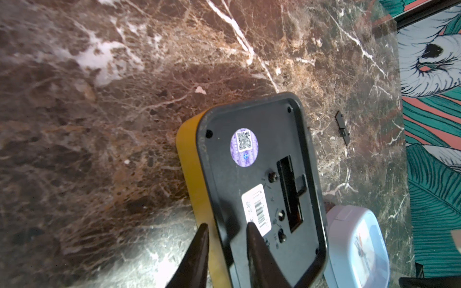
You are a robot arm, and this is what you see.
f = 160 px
Question: Relative to my fingertips, how far to the side is the round purple sticker located at 244,141? Reply in plain English.
Answer: Looks like 1 cm to the right.

Question: What left/right and up/down correction puts the white barcode label located at 253,197 dead ahead of the jaws? Reply in plain English.
Answer: 2 cm to the right and 1 cm up, roughly.

Question: Advance the TCP 8 cm along its approach direction: would it remain short of the round purple sticker located at 244,141? Reply YES or NO.
Answer: NO

